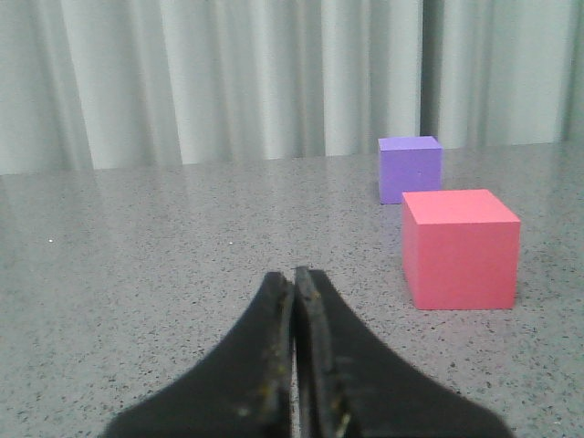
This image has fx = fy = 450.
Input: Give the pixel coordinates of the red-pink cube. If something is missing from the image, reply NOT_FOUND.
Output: 461,249
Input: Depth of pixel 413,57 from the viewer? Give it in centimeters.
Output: 65.5 cm
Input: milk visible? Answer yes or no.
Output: no
